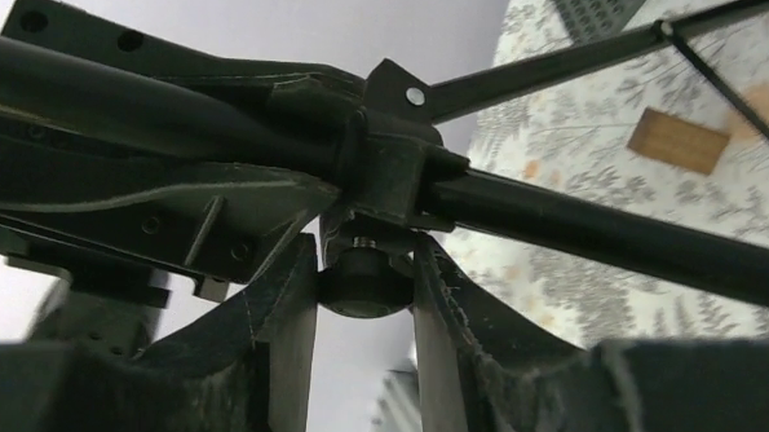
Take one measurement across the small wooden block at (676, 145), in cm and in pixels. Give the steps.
Actual size ≈ 2.9 cm
Opposite edges: (670, 165), (685, 120)
Size in pixels = √((685 − 670)² + (165 − 120)²) = 47 px
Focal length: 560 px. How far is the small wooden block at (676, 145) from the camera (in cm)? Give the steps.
Depth = focal length × actual size ÷ size in pixels = 560 × 2.9 ÷ 47 = 34.6 cm
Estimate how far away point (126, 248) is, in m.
0.18
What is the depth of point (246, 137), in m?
0.14
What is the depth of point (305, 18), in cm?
68.4
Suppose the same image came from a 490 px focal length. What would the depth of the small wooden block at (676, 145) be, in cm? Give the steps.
Depth = focal length × actual size ÷ size in pixels = 490 × 2.9 ÷ 47 = 30.2 cm
